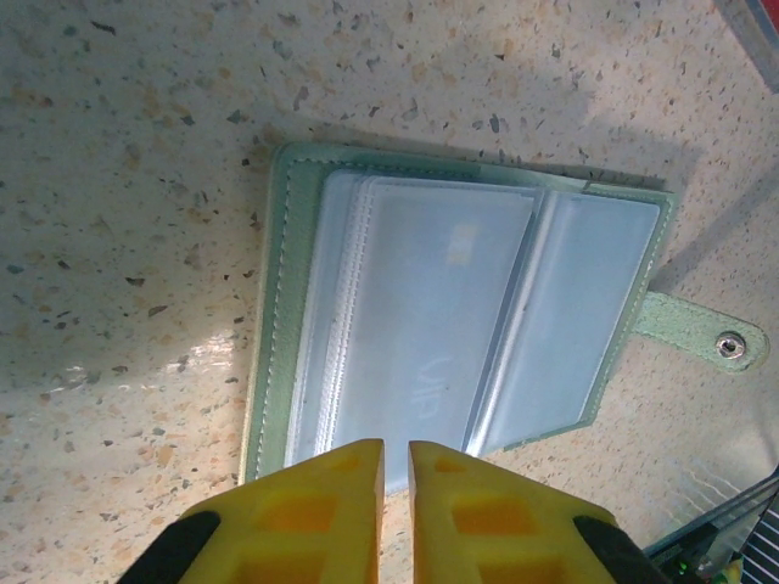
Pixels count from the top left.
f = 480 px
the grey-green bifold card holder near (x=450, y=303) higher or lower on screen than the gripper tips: higher
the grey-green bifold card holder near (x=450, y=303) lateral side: right
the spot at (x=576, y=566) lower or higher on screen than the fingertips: lower
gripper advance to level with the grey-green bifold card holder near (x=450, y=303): 4.6 centimeters
